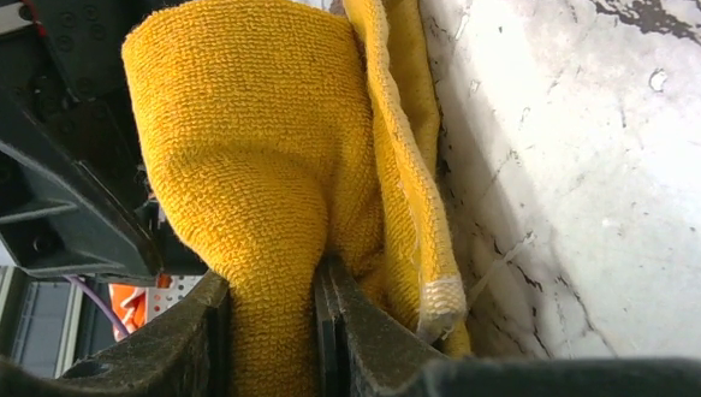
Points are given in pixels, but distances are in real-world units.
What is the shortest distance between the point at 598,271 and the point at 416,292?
43mm

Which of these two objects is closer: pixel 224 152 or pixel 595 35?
pixel 595 35

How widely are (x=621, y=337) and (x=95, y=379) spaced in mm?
77

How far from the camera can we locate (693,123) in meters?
0.075

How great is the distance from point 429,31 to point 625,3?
6.6 cm

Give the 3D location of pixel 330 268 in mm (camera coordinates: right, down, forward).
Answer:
(-5, 17, 126)

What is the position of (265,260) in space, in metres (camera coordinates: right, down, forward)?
(-0.019, 0.014, 0.117)

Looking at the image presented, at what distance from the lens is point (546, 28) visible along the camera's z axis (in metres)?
0.102

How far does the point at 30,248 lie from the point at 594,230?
18.3cm

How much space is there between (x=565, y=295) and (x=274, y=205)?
6.3cm

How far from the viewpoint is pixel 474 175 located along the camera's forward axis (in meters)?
0.123

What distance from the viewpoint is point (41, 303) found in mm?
2175

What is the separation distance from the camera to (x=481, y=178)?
0.396 ft

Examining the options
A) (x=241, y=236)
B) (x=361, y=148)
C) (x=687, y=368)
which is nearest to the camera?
(x=687, y=368)

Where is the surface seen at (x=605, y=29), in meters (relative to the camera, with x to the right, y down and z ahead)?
(0.042, -0.028, 0.089)

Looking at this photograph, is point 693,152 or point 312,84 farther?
point 312,84

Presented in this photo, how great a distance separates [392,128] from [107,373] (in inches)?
3.28

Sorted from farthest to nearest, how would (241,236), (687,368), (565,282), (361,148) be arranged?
1. (361,148)
2. (241,236)
3. (565,282)
4. (687,368)

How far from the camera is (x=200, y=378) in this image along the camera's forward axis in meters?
0.077

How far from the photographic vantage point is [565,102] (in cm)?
9.7

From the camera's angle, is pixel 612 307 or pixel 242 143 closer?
pixel 612 307

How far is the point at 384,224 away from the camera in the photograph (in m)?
0.143

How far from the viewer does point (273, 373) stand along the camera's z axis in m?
0.115
